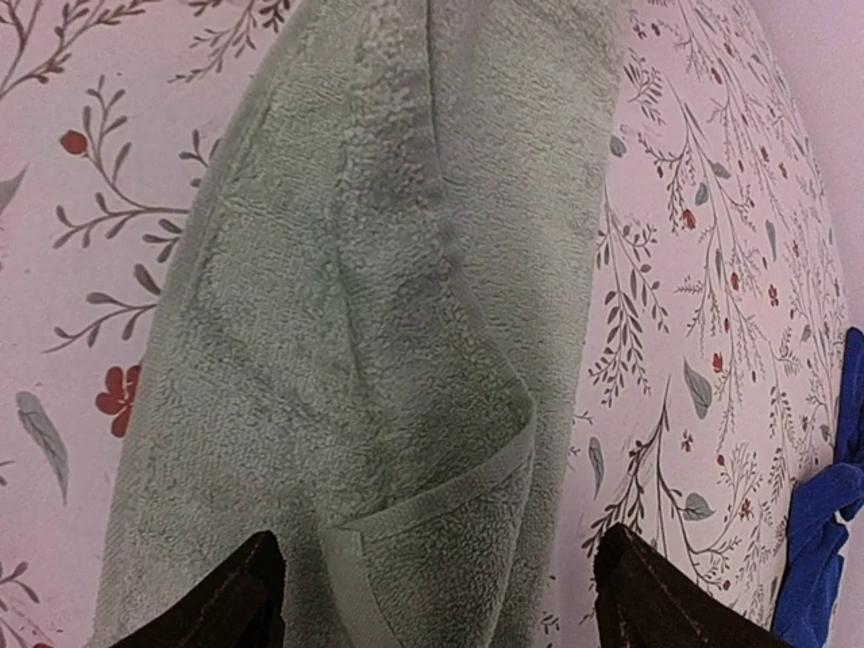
Operator: lateral delta fingertips to the blue towel @ (x=807, y=543)
A: 26 centimetres left
B: 26 centimetres right
Robot: B
Operator: In which direction and by how much should the end effector translate sideways to align with the green towel @ (x=361, y=363)?
A: 2 centimetres right
B: 2 centimetres left
Robot: B
Operator: In the gripper's frame, where vertically is the blue towel @ (x=807, y=543) compared with the gripper's line of pointing?
A: 15 centimetres down
B: 15 centimetres up
Robot: A
